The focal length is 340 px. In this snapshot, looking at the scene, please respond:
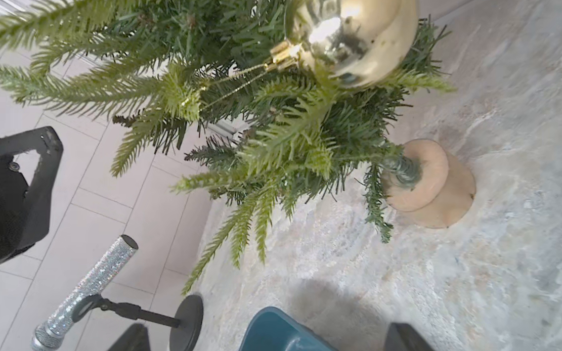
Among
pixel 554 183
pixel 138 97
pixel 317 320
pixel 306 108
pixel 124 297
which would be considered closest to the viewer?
pixel 306 108

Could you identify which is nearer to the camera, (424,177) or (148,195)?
(424,177)

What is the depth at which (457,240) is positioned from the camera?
13.84 inches

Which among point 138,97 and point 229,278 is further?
point 229,278

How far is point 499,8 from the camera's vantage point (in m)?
0.408

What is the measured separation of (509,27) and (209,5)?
37.9cm

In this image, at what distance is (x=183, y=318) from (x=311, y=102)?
2.253ft

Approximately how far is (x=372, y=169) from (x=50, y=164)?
293mm

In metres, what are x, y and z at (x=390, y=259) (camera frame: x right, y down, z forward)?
(0.124, 0.088, 0.406)

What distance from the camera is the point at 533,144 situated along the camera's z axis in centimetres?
32.5

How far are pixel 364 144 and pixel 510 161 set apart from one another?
0.215m

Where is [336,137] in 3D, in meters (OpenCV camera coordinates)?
(0.031, -0.021, 0.196)

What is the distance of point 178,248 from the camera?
88.9 centimetres

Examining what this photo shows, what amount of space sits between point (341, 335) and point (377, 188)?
175mm

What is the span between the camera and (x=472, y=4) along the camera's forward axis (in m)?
0.441

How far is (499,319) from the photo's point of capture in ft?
0.993

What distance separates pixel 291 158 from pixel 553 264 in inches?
9.66

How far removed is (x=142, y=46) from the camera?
0.210m

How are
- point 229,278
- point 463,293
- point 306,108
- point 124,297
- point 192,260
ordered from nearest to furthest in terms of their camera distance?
point 306,108 → point 463,293 → point 229,278 → point 124,297 → point 192,260

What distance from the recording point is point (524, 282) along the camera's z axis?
0.974 feet

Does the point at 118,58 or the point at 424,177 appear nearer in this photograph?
the point at 118,58

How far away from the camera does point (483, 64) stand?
39.7 centimetres

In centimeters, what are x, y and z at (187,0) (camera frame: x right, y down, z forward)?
(-4.9, -8.6, 16.9)
